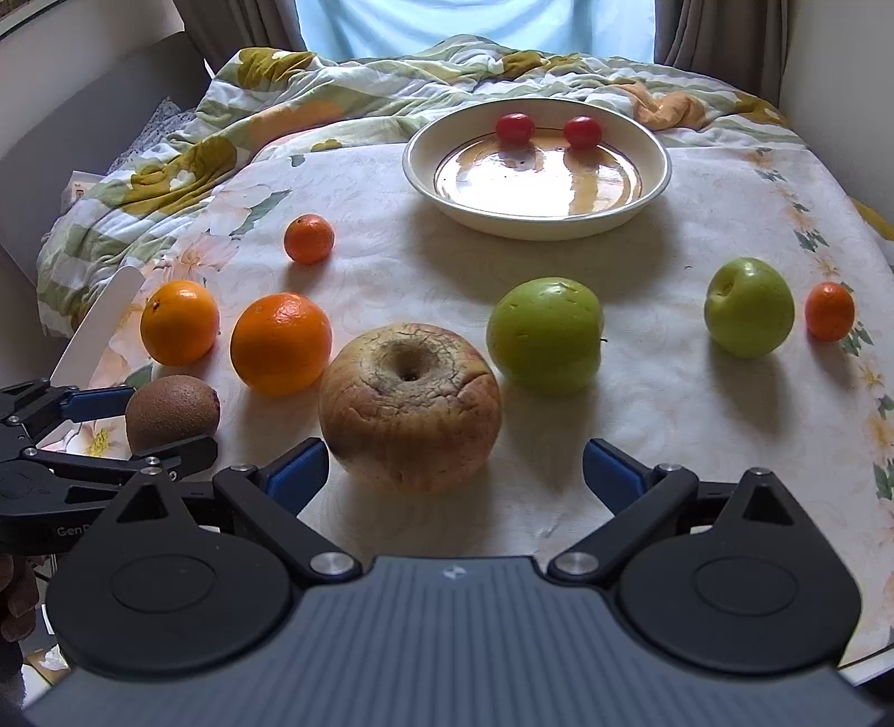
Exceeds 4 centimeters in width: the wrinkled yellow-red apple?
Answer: Yes.
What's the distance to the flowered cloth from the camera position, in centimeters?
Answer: About 18.3 centimeters.
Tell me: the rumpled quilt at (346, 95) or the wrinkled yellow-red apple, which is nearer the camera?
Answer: The wrinkled yellow-red apple.
